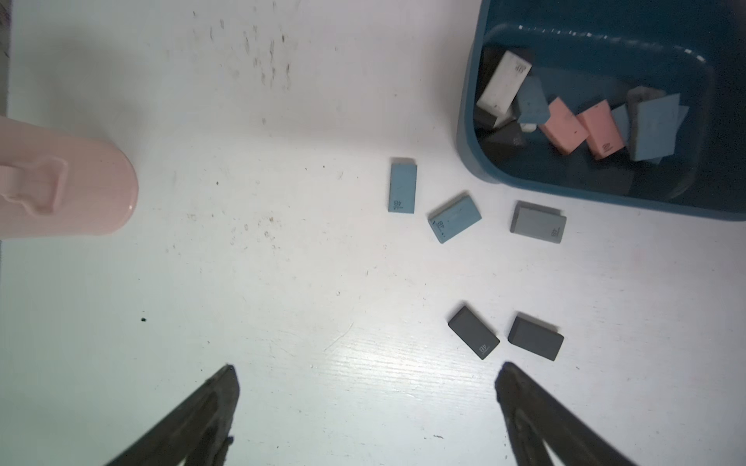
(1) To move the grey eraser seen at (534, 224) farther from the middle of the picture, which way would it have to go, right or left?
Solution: Right
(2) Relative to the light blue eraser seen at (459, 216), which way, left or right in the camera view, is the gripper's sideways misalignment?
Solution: Left
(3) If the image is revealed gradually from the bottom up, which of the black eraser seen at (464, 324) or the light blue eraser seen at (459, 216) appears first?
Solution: The black eraser
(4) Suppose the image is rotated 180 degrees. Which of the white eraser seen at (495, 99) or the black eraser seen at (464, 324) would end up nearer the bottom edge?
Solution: The white eraser
